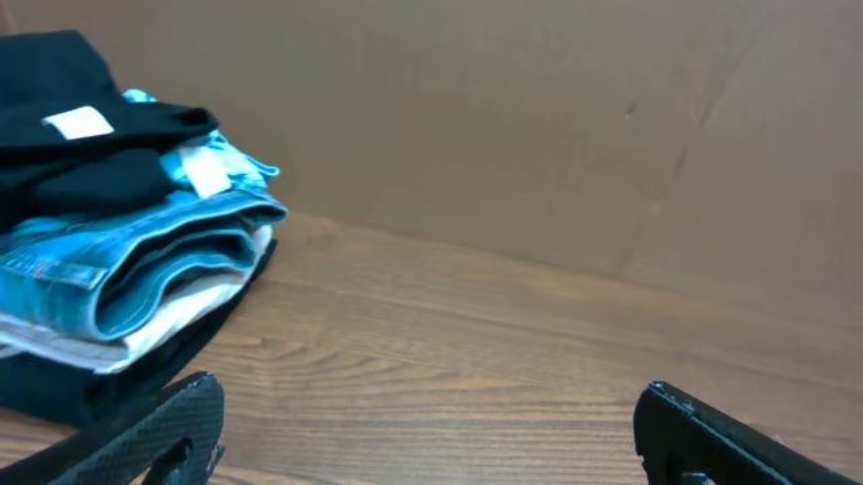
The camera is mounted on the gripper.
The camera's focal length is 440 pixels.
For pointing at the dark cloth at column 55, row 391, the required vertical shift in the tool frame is down.
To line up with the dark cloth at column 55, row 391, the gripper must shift left.
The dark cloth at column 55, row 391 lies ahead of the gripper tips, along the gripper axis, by 134 millimeters.
